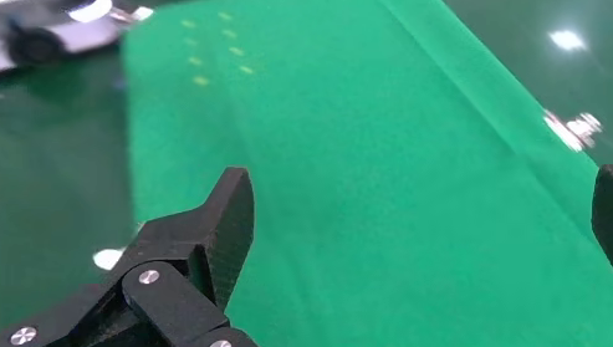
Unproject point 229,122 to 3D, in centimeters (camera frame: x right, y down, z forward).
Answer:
(-10.4, -7.2, 78.6)

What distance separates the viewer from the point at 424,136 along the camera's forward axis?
0.700 m

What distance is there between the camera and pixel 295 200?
0.671 m

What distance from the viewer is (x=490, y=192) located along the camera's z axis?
2.038 feet

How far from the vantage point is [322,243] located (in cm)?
62.4

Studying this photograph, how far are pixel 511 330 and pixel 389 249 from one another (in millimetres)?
155

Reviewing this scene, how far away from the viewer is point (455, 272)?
0.566m

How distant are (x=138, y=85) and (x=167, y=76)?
0.145 ft

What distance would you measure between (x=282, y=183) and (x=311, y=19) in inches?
14.42

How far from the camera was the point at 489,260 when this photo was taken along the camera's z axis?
0.567 metres

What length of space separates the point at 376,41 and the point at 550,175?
367 millimetres

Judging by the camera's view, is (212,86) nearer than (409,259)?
No

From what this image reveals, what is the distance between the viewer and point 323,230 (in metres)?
0.635

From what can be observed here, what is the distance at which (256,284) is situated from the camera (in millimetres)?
606

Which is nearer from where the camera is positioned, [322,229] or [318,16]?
[322,229]

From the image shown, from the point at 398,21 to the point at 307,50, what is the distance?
15.9 cm

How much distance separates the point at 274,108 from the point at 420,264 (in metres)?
0.329

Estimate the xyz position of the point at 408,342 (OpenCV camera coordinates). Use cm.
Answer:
(10.2, 16.7, 53.4)

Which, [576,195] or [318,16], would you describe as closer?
[576,195]

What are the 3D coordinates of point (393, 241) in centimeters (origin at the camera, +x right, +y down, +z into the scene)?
(9.9, 7.7, 60.7)

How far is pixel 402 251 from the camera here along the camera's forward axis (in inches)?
23.45
